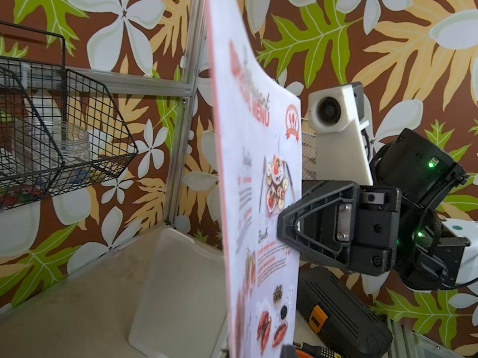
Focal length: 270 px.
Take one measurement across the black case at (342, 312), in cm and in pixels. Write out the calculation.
True size ≈ 14.3 cm
Endpoints: (318, 336), (358, 298)
Size in the image = √((358 - 318)² + (336 - 298)²) = 55 px
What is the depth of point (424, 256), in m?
0.280
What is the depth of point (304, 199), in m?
0.190
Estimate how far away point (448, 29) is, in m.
0.525
